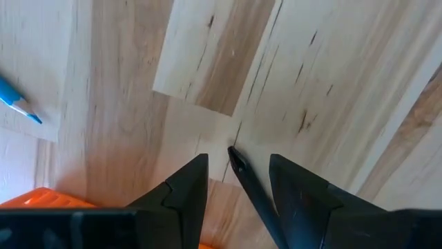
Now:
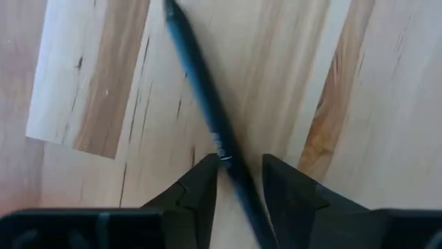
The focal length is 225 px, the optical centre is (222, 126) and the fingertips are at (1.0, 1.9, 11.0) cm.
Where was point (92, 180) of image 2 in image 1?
[208, 134]
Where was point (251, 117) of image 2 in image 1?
[364, 86]
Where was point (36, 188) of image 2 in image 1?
[157, 137]
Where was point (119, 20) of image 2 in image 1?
out of view
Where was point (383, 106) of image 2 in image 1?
out of view
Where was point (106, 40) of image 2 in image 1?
[239, 1]
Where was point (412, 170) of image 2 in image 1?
out of view
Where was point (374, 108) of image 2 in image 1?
out of view
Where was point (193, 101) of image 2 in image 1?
[313, 66]
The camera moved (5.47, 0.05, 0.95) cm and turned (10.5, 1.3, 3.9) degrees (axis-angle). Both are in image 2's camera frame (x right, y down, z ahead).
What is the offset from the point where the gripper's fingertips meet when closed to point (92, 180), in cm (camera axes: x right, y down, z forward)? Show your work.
In image 1: (208, 134)
Lens distortion: small
Corrected for the turn = (208, 134) rotated by (-10.5, -1.3, -3.9) degrees = (204, 177)
Parallax in x = 204 - 92 = 112 px
Pixels from centre = 204 - 222 = -18 px
Depth = (focal length · move right - pixels from centre · move ahead) / parallax = (225 · 5.47 - (-18) · 0.95) / 112 = (1230.75 - (-17.1)) / 112 = 1247.85 / 112 = 11.1 cm
Right of the camera = (x - centre x) · depth / focal length = (92 - 222) · 11.1 / 225 = -6.4 cm
Down from the camera = (y - centre y) · depth / focal length = (180 - 126) · 11.1 / 225 = 2.7 cm
Offset = (right, down, depth) - fingertips = (-6.4, 2.7, 11.1) - (1.0, 1.9, 11.0) = (-7.4, 0.8, 0.1) cm
Between the fingers? no
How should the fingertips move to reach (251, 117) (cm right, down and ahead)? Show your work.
In image 1: (364, 86)
Lens distortion: small
Corrected for the turn = (364, 86) rotated by (-10.5, -1.3, -3.9) degrees = (353, 119)
Parallax in x = 353 - 251 = 102 px
Pixels from centre = 353 - 222 = 131 px
Depth = (focal length · move right - pixels from centre · move ahead) / parallax = (225 · 5.47 - 131 · 0.95) / 102 = (1230.75 - 124.45) / 102 = 1106.3 / 102 = 10.8 cm
Right of the camera = (x - centre x) · depth / focal length = (251 - 222) · 10.8 / 225 = 1.4 cm
Down from the camera = (y - centre y) · depth / focal length = (117 - 126) · 10.8 / 225 = -0.4 cm
Offset = (right, down, depth) - fingertips = (1.4, -0.4, 10.8) - (1.0, 1.9, 11.0) = (0.4, -2.3, -0.2) cm
Between the fingers? no
